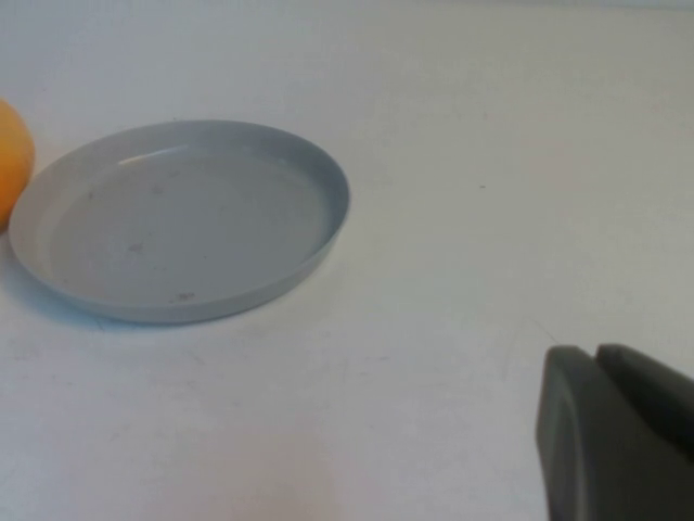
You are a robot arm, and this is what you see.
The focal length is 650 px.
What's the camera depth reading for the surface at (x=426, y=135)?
48.5 cm.

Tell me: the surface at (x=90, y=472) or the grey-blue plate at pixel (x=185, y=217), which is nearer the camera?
That's the surface at (x=90, y=472).

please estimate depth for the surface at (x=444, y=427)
Its depth is about 29.1 cm.

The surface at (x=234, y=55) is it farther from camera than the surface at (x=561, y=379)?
Yes.

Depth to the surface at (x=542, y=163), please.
46.4 cm from the camera.

